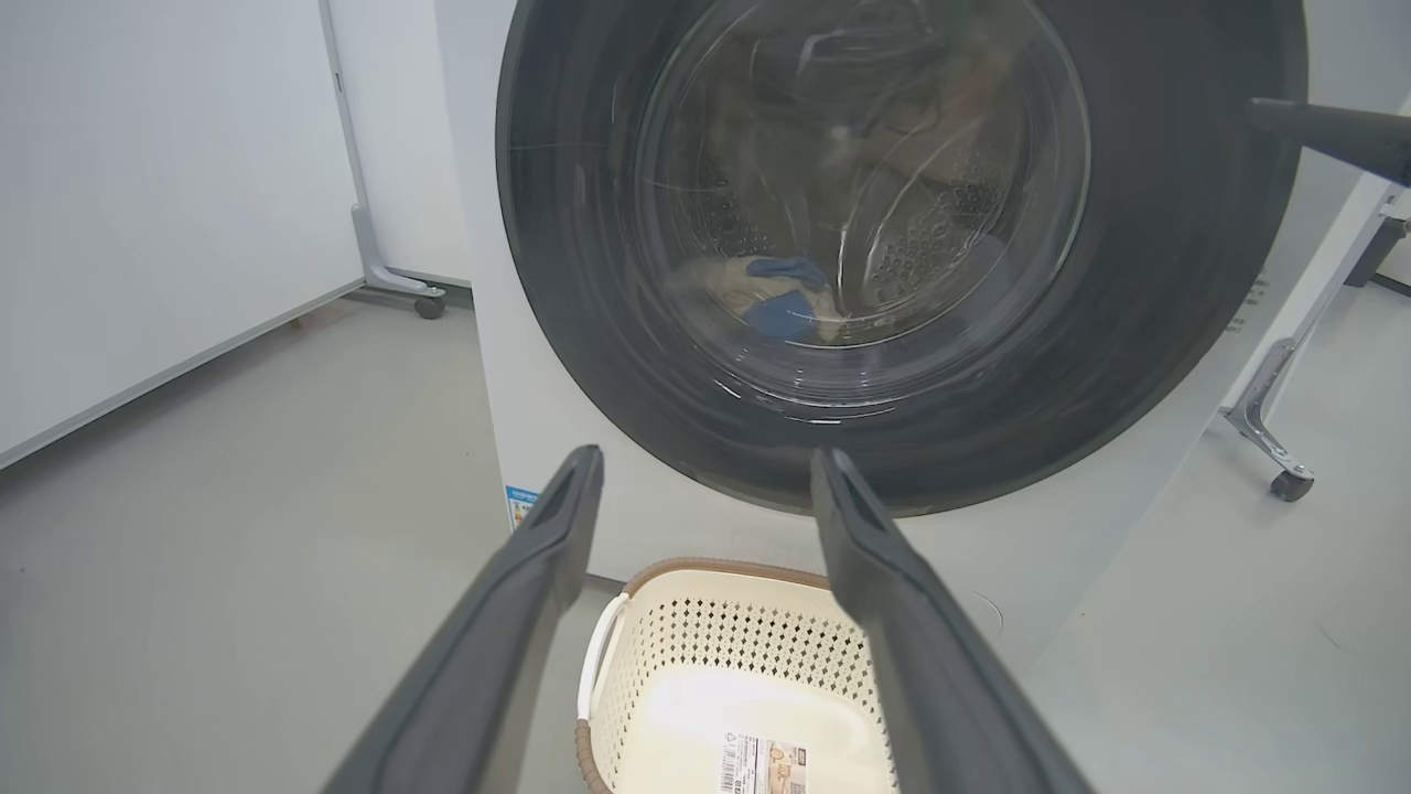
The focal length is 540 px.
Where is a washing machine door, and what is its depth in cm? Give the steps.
Pixel: (1156, 275)
Edge pixels: (513, 258), (1264, 258)
Size in pixels = 1264 - 513 = 751 px
Real size: about 45.9 cm
Distance from the camera = focal length * real size / size in pixels = 540 * 45.9 / 751 = 33.0 cm
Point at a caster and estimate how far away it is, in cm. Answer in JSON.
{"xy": [1284, 482], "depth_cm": 90.6}
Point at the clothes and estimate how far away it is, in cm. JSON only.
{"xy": [785, 303], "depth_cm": 52.9}
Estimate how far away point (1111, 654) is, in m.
0.622
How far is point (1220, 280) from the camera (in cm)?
29.7
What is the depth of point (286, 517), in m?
0.727
